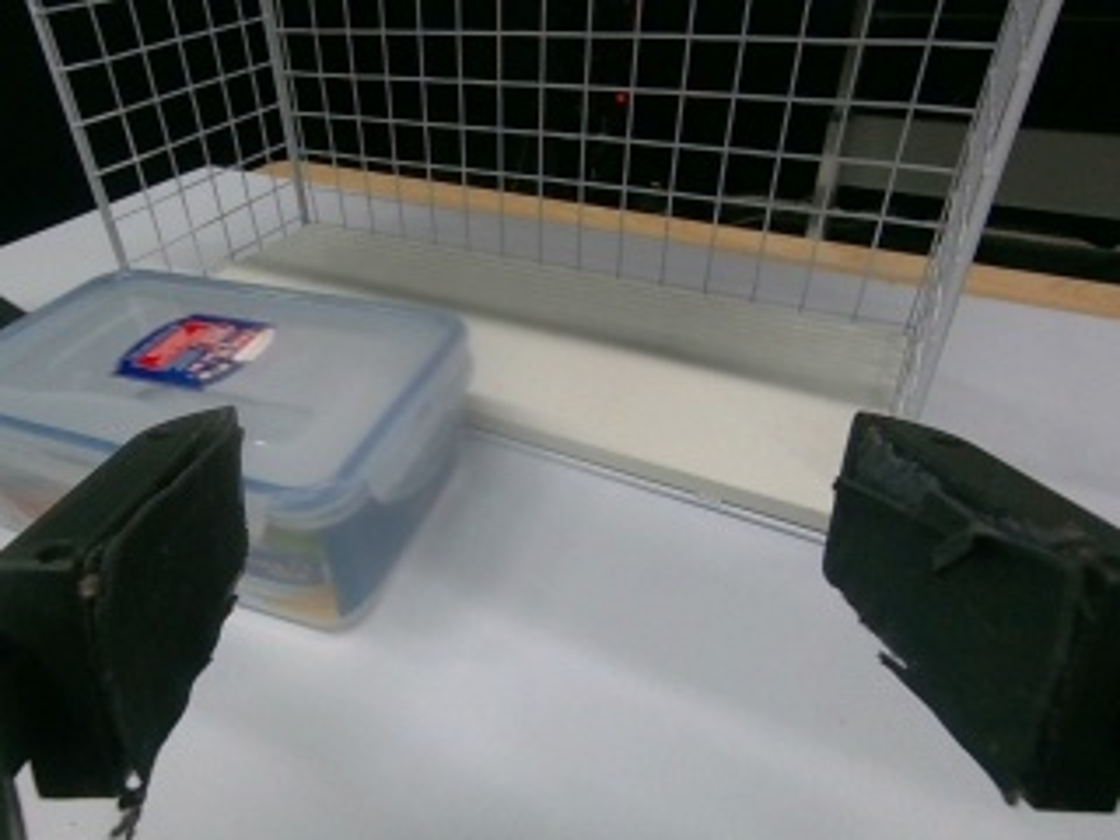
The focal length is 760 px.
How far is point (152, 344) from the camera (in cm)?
30.5
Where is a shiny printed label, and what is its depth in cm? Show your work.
Position in the image: (194, 348)
Opposite edges: (127, 351), (260, 351)
Apparent span = 260 − 127 = 133 px
Physical span ≈ 5.5 cm
Depth = focal length × physical span ÷ apparent span = 760 × 5.5 ÷ 133 = 31.4 cm
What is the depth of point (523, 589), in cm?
27.8
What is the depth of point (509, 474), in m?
0.330
